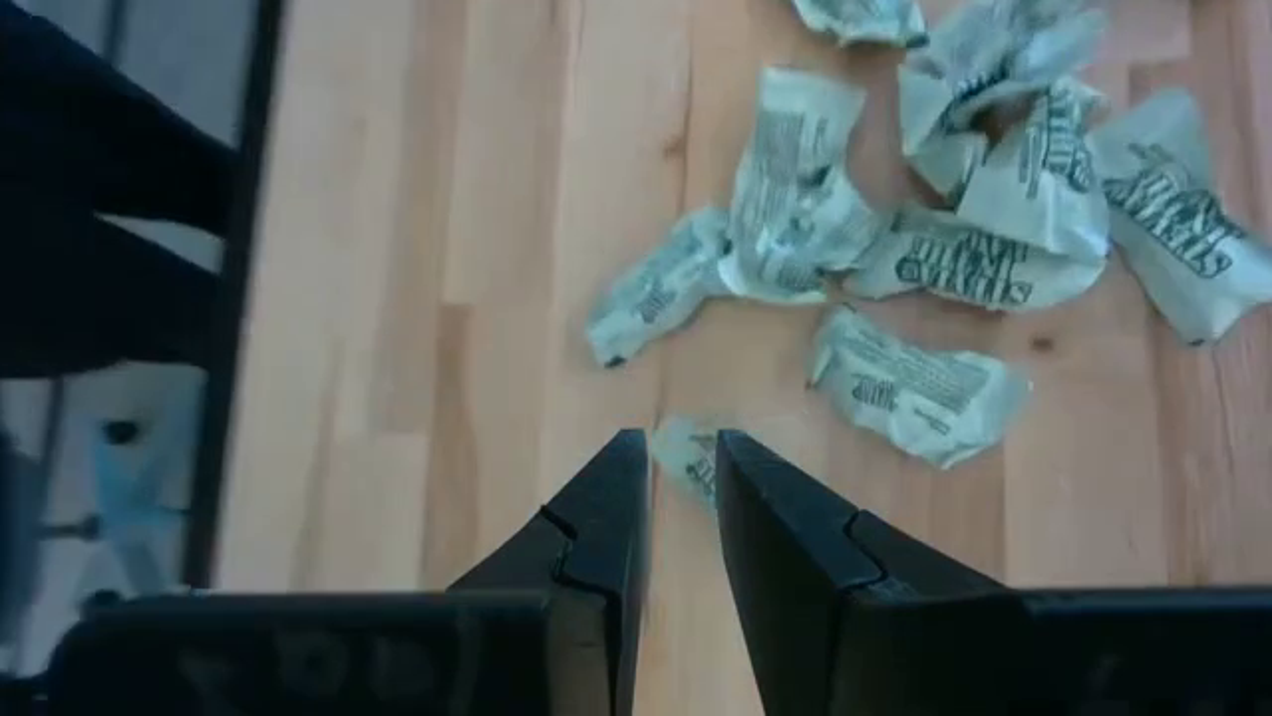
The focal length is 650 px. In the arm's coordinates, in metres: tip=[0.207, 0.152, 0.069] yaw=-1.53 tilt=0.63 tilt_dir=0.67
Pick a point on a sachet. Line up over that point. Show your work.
Sachet: at (690, 458)
Spot straight below the gripper: (784, 458)
Gap right in the picture: about -0.027 m
Gap up in the picture: about 0.000 m
Picture right, in the arm's axes = (cos(yaw), sin(yaw)) = (cos(-1.53), sin(-1.53)) = (0.041, -0.999)
Picture up, in the arm's axes = (-sin(yaw), cos(yaw)) = (0.999, 0.041)
Move = gap right * picture right + gap up * picture up = -0.027 * (0.041, -0.999) + 0.000 * (0.999, 0.041) = (-0.001, 0.027) m
New position = tip + move = (0.207, 0.152) + (-0.001, 0.027) = (0.206, 0.179) m
Distance to move = sqrt((-0.001)^2 + 0.027^2) = 0.027 m
Already lined up (within 0.02 m)? 0.027 >= 0.02, so no
